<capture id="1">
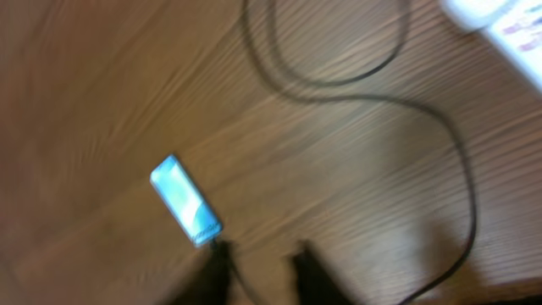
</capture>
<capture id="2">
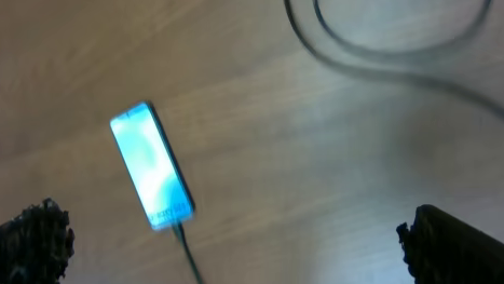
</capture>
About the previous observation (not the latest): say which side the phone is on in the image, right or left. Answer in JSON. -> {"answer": "left"}
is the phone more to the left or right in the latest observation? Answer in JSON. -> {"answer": "left"}
